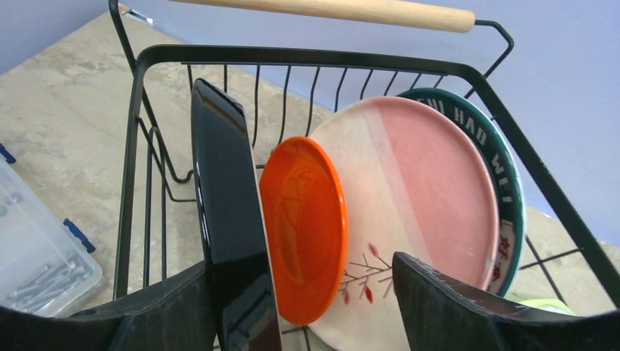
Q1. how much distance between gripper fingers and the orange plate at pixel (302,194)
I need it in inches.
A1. 4.6 in.

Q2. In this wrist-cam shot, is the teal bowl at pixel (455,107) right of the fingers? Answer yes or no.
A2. Yes.

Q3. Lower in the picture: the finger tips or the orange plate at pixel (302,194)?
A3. The finger tips are lower in the picture.

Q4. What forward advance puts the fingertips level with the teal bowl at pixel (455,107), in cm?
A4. I'd say 11.4 cm.

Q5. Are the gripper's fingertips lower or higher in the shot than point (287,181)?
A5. In the shot, the gripper's fingertips appear lower than point (287,181).

